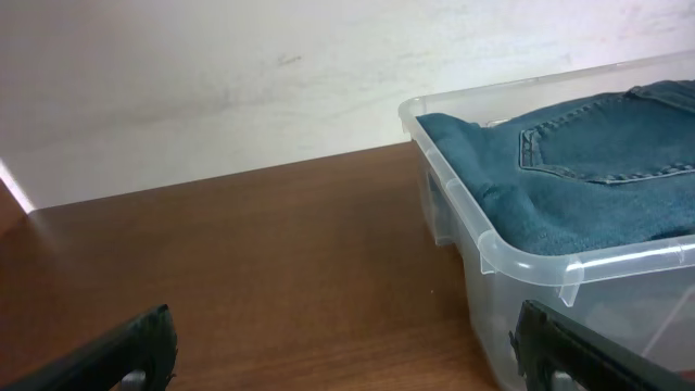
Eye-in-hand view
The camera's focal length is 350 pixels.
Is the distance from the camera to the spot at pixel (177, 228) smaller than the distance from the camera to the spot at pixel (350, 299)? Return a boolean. False
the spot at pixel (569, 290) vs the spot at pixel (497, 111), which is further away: spot at pixel (497, 111)
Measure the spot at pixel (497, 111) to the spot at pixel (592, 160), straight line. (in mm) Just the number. 127
